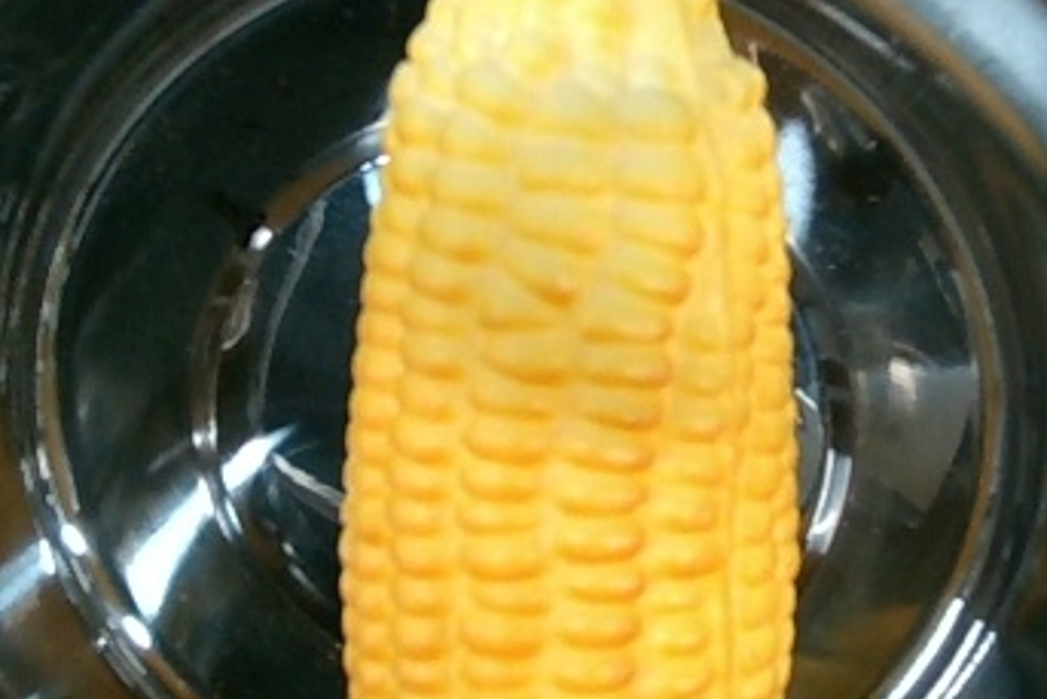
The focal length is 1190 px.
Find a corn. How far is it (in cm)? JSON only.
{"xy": [563, 453], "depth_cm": 9.8}
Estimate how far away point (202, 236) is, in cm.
22.9
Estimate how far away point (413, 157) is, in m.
0.099
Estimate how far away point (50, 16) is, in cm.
16.5
